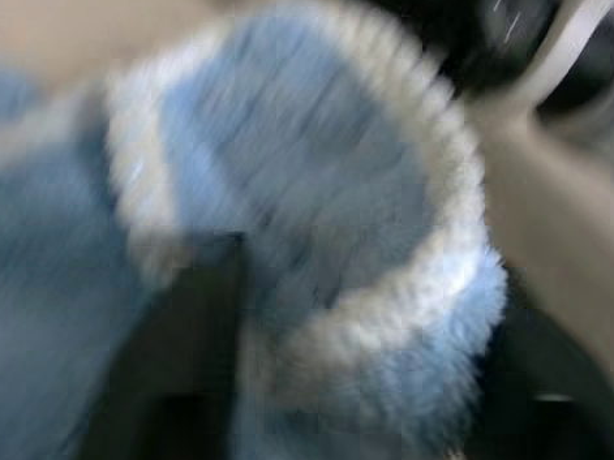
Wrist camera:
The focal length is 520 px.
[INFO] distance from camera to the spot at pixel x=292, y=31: 12 centimeters
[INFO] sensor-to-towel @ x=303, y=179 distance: 11 centimeters
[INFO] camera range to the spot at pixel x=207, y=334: 7 centimeters
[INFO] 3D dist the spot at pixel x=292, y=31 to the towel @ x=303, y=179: 4 centimeters
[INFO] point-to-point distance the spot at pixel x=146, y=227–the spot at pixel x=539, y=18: 13 centimeters
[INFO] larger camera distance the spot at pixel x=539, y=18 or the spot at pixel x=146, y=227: the spot at pixel x=539, y=18
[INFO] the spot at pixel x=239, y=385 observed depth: 8 centimeters
